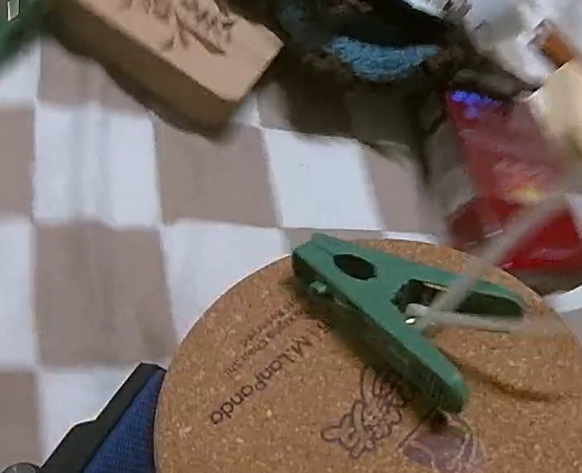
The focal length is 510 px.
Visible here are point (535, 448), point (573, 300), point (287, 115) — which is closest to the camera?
point (535, 448)

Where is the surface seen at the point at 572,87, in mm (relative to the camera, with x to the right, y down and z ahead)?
(162, -88, 254)

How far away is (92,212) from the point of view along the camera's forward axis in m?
0.132

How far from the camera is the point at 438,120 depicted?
0.612 ft

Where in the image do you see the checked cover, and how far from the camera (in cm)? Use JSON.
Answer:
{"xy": [54, 255], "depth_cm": 12.2}

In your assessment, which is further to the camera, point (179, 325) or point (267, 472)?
point (179, 325)

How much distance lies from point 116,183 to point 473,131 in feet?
0.411

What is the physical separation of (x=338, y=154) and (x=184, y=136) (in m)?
0.058

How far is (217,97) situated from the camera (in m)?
0.150

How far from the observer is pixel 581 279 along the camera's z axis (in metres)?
0.172

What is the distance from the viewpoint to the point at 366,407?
95 mm

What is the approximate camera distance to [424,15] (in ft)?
0.533

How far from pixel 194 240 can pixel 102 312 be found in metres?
0.035

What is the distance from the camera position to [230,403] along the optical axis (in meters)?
0.099

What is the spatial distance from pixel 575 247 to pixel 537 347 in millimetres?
89

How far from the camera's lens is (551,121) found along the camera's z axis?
258 millimetres

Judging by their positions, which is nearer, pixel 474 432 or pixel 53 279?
pixel 474 432

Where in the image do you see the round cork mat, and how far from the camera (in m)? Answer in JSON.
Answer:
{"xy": [380, 453], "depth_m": 0.088}

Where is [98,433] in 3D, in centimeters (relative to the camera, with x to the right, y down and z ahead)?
(-3.8, 3.7, 8.8)

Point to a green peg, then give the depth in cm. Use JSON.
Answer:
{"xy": [384, 321], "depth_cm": 9.7}
